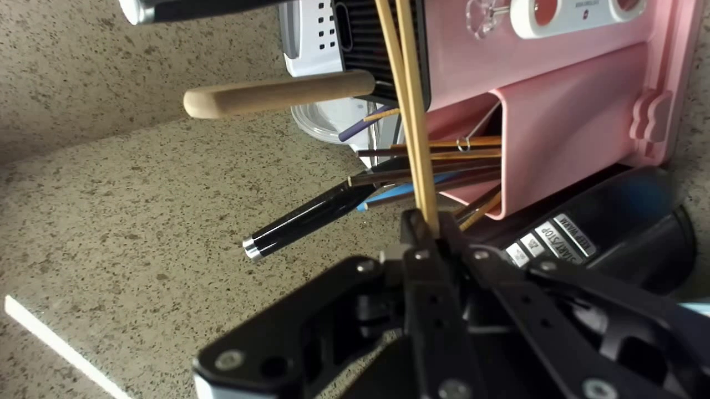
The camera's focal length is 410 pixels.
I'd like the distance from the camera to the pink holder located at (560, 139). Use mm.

298 mm

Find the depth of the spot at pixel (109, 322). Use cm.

43.9 cm

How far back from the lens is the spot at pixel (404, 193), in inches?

18.9 in

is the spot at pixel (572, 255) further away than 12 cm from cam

Yes

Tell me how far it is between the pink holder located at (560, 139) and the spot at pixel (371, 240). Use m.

0.289 m

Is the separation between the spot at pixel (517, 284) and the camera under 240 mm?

Yes

